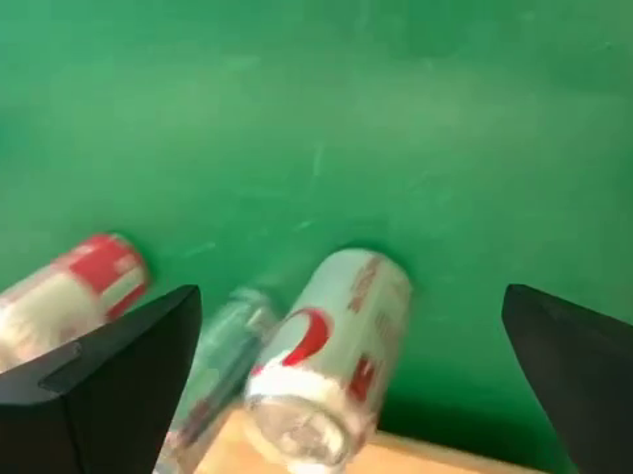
**Question:** Depth of the spot at pixel (492,298) from the viewer? Report lengths in cm.
**Answer:** 26.5 centimeters

**Question:** Pick the farther one: the spot at pixel (227,134) or the spot at pixel (542,352).
**Answer:** The spot at pixel (227,134)

**Question:** How far is the spot at pixel (504,423) from me, looking through this camera? Report lengths in cm.
**Answer:** 30.7 centimeters

**Question:** i need the depth for the spot at pixel (123,440)
Report lengths in cm.
**Answer:** 7.2 centimeters

